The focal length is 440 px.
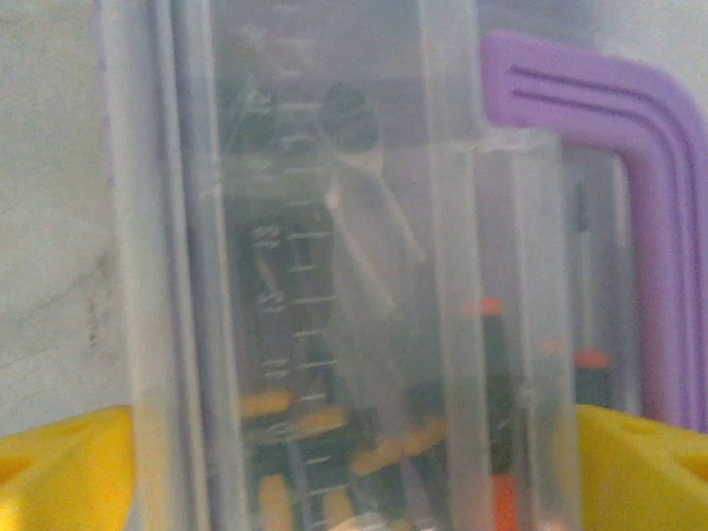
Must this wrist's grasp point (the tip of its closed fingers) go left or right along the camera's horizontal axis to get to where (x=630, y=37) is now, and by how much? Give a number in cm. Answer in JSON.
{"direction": "right", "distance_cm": 15.4}

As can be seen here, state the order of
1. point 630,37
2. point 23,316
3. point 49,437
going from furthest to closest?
point 630,37 > point 23,316 > point 49,437

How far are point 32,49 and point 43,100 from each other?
0.02 metres

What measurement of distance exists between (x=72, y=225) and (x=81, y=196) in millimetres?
12

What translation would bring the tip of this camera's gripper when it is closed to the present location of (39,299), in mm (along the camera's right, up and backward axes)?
(-122, 22, -76)

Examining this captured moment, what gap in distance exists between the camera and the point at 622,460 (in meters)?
0.07

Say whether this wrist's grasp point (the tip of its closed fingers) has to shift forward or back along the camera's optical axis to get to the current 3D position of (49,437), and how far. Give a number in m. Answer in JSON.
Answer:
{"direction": "back", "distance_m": 0.017}

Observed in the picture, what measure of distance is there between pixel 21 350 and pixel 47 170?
0.233ft

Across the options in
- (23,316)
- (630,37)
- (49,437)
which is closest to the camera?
(49,437)

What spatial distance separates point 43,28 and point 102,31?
0.02 m

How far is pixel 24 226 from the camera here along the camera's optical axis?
0.551 ft

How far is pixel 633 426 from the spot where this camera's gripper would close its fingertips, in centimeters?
5.4

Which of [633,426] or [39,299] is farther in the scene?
[39,299]

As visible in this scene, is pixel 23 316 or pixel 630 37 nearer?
pixel 23 316

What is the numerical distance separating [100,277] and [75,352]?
0.103 ft

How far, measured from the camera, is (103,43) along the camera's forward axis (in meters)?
0.17

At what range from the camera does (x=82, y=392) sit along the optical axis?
0.569 ft

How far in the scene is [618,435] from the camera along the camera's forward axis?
76 millimetres

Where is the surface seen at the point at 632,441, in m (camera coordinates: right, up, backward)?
(0.048, -0.030, -0.073)

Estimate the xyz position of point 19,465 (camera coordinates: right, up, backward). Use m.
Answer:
(-0.052, -0.031, -0.068)

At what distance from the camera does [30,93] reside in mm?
168

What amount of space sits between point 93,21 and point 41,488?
0.18 m

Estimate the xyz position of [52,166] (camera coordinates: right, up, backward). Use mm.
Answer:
(-117, 40, -170)

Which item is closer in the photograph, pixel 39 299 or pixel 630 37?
pixel 39 299

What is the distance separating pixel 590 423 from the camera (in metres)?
0.08

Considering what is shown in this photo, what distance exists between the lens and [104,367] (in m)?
0.17

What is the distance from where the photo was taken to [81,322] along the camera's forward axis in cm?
17.2
